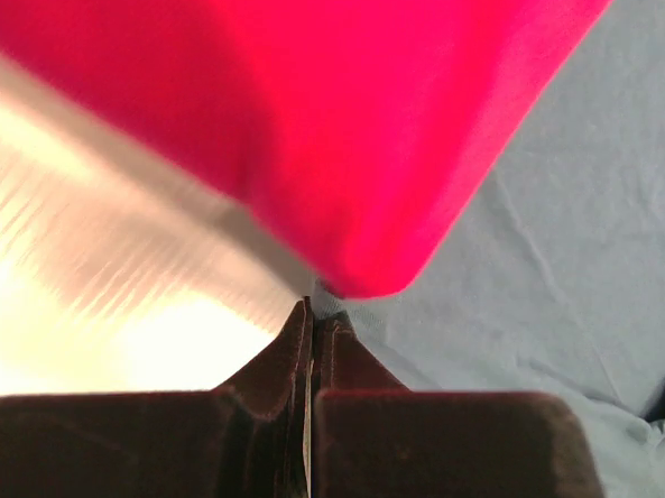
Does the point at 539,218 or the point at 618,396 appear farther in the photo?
the point at 618,396

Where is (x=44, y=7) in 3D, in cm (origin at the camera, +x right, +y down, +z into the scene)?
(-8.0, -6.7, 12.4)

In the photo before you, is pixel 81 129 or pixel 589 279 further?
pixel 589 279

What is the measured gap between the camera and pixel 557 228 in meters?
0.286

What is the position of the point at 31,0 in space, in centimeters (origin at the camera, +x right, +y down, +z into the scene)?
(-8.3, -6.8, 12.4)

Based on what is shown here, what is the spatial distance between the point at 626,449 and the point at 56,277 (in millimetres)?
453

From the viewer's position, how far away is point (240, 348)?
18.9cm

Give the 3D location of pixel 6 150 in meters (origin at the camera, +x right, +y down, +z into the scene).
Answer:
(-0.102, -0.031, 0.140)

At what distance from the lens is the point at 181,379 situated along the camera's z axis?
0.180m

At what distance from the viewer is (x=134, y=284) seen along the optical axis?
164 mm

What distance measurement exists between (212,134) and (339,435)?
0.411 ft

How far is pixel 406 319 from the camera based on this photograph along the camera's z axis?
0.789 ft

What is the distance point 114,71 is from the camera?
0.133m

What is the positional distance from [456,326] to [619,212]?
0.161m

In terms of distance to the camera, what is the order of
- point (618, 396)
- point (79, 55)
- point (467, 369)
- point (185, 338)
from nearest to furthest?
point (79, 55) → point (185, 338) → point (467, 369) → point (618, 396)

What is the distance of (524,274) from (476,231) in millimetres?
53

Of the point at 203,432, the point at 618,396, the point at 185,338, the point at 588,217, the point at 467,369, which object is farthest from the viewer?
the point at 618,396

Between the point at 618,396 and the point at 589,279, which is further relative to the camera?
the point at 618,396

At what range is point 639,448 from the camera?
0.384 meters

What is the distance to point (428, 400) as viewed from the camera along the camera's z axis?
3.2 cm

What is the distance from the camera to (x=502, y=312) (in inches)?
10.88

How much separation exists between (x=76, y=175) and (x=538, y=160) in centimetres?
24.6

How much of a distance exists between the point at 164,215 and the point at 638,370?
0.394m
